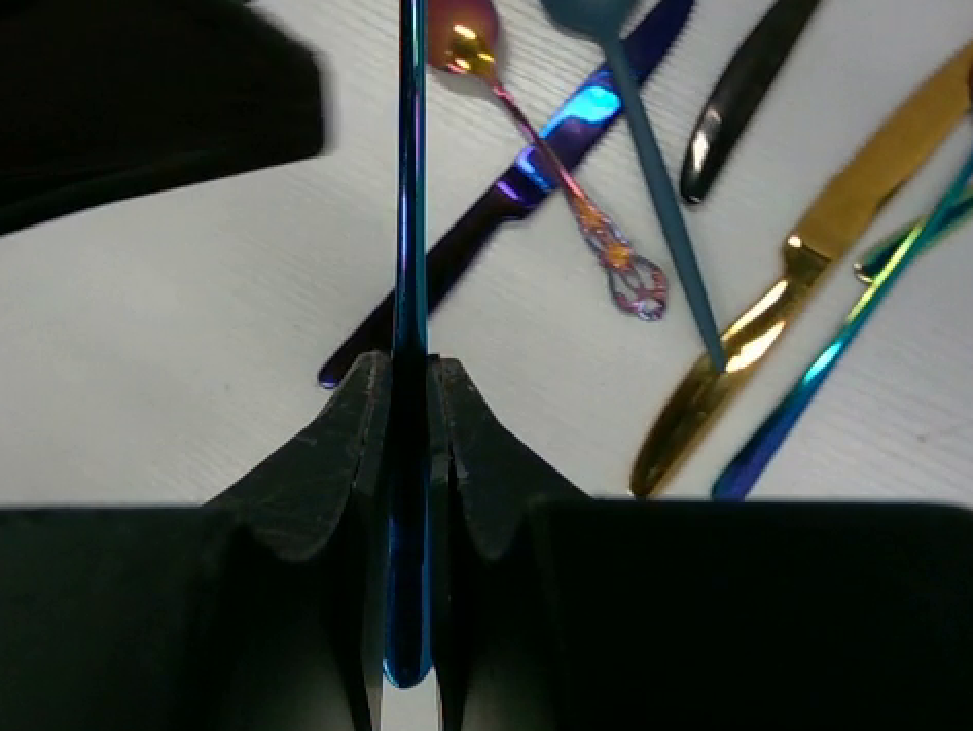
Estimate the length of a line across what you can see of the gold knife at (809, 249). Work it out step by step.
True size ≈ 1.7 cm
Endpoints: (790, 233), (830, 266)
Size in pixels = √((830 - 790)² + (266 - 233)²) = 52 px
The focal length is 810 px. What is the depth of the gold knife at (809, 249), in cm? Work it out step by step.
Depth = focal length · true size / size in pixels = 810 · 1.7 / 52 = 26.5 cm
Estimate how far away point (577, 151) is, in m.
0.302
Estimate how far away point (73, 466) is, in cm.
34.8
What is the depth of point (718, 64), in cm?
29.4
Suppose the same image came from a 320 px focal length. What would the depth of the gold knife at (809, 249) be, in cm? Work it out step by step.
Depth = focal length · true size / size in pixels = 320 · 1.7 / 52 = 10.5 cm
